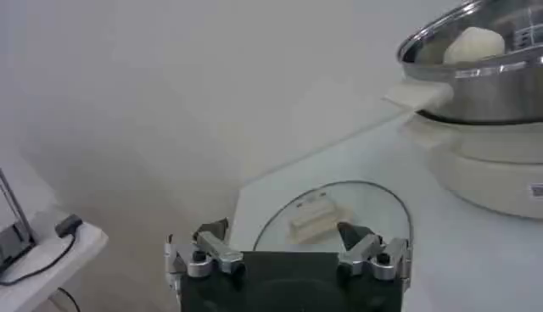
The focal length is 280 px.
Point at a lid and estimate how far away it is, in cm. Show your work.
Location: (359, 203)
Endpoints: (261, 232), (404, 203)
Size in the image = sqrt((404 - 261)^2 + (232 - 203)^2) = 146 px
Real size: about 27.7 cm
Distance = focal length * real size / size in the image = 280 * 27.7 / 146 = 53.1 cm
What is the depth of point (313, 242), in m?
0.482
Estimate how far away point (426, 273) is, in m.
0.356
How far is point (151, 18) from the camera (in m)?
0.620
